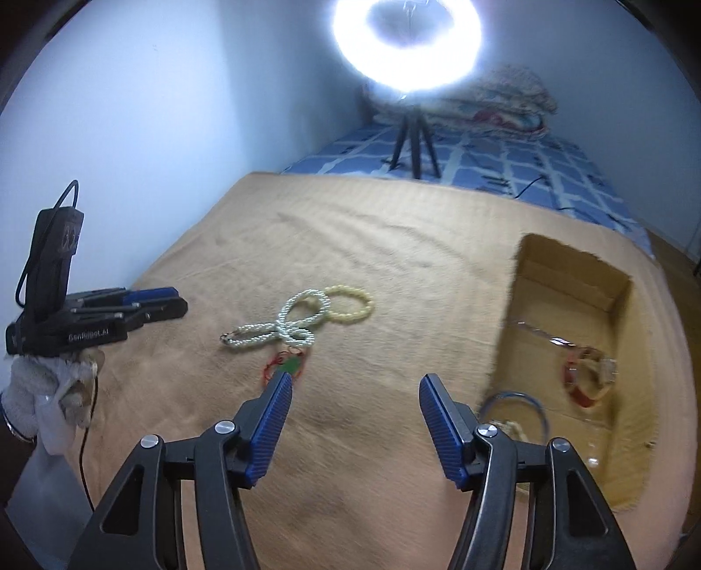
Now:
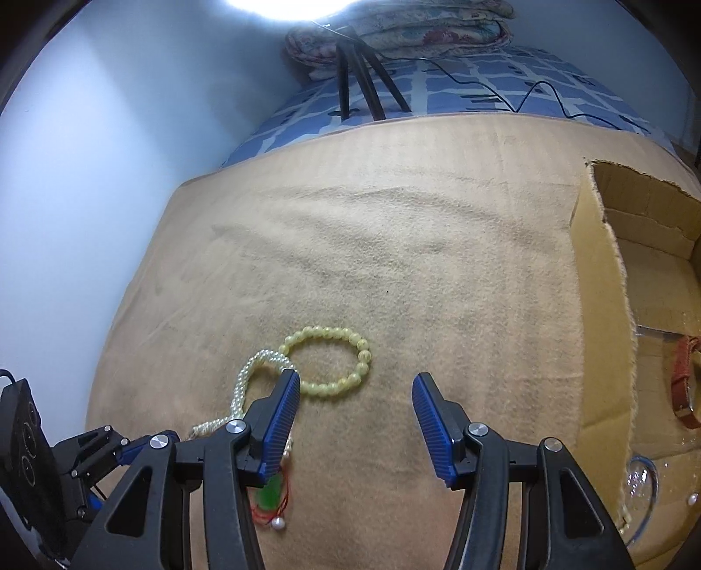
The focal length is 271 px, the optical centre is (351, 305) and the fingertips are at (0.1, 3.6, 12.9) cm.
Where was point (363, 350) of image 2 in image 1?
[370, 301]
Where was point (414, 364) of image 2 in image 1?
[396, 314]
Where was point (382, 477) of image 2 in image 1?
[364, 366]
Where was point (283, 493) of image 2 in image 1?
[299, 369]
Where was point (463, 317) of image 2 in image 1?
[429, 299]
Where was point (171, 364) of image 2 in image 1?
[225, 290]
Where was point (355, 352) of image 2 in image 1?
[365, 302]
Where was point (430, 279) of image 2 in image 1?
[416, 279]
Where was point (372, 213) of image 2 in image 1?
[393, 237]
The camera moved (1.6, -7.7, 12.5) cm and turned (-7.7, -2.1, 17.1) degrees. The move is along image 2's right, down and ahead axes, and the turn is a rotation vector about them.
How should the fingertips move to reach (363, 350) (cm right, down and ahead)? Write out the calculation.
In image 1: (370, 301)
Lens distortion: small
Corrected for the turn = (370, 301) rotated by (7.7, 2.1, -17.1) degrees = (373, 258)
Parallax in y = 258 - 350 = -92 px
Pixels from centre = 258 - 305 = -47 px
Depth = (focal length × move down - pixels from centre × move ahead) / parallax = (271 × (-7.7) - (-47) × 12.5) / (-92) = (-2086.7 - (-587.5)) / (-92) = -1499.2 / (-92) = 16.3 cm
Right of the camera = (x - centre x) × depth / focal length = (363 - 351) × 16.3 / 271 = 0.7 cm
Down from the camera = (y - centre y) × depth / focal length = (350 - 305) × 16.3 / 271 = 2.7 cm
From the fingertips = (right, down, depth) - fingertips = (0.7, 2.7, 16.3) - (0.1, 3.6, 12.9) = (0.6, -0.9, 3.4) cm
Between the fingers? no
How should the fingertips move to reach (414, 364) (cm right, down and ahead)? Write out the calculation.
In image 1: (396, 314)
Lens distortion: small
Corrected for the turn = (396, 314) rotated by (7.7, 2.1, -17.1) degrees = (402, 263)
Parallax in y = 263 - 364 = -101 px
Pixels from centre = 263 - 305 = -42 px
Depth = (focal length × move down - pixels from centre × move ahead) / parallax = (271 × (-7.7) - (-42) × 12.5) / (-101) = (-2086.7 - (-525)) / (-101) = -1561.7 / (-101) = 15.5 cm
Right of the camera ≈ 3.7 cm
Down from the camera ≈ 3.5 cm
From the fingertips = (right, down, depth) - fingertips = (3.7, 3.5, 15.5) - (0.1, 3.6, 12.9) = (3.6, -0.1, 2.6) cm
Between the fingers? no
